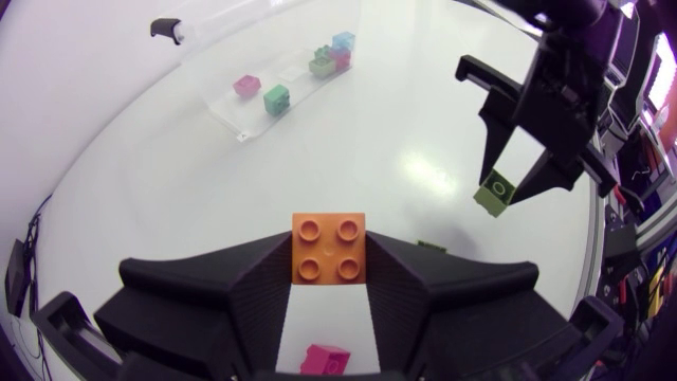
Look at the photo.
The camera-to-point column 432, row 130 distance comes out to 0.299 meters.
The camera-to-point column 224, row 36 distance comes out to 0.179 meters.
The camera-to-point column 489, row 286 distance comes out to 0.037 meters.
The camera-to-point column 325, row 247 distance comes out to 0.095 meters.
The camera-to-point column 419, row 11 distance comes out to 0.583 meters.
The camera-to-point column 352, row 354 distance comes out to 0.165 meters.
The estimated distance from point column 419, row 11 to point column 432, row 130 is 0.546 meters.
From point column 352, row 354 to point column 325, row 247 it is 0.147 meters.
